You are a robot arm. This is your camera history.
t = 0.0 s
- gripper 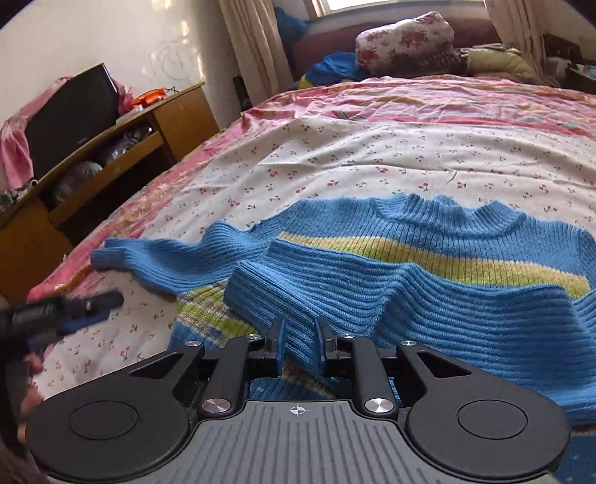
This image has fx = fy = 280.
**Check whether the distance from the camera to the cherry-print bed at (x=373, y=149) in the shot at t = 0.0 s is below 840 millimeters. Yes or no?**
yes

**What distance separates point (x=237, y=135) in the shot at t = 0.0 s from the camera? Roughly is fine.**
around 794 millimeters

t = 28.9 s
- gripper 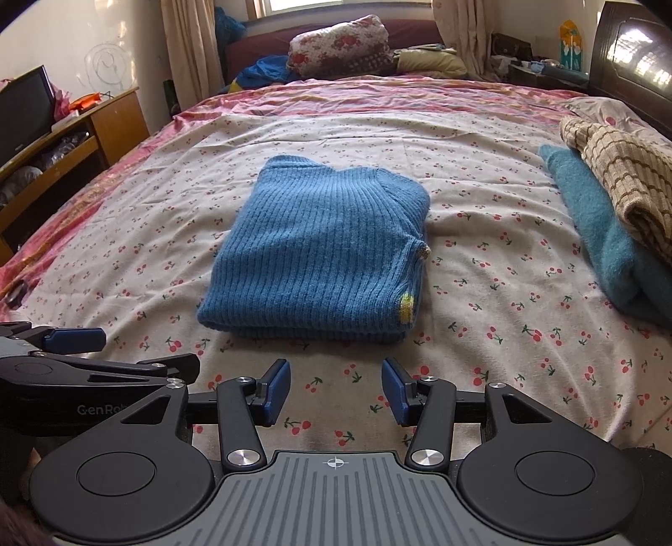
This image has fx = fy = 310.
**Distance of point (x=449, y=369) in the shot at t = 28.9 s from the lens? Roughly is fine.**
around 210 millimeters

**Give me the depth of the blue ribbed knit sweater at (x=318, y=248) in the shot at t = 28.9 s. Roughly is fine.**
around 241 millimeters

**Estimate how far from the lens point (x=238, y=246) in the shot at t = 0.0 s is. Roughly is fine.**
around 263 millimeters

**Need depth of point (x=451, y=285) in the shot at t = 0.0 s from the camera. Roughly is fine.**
around 166 millimeters

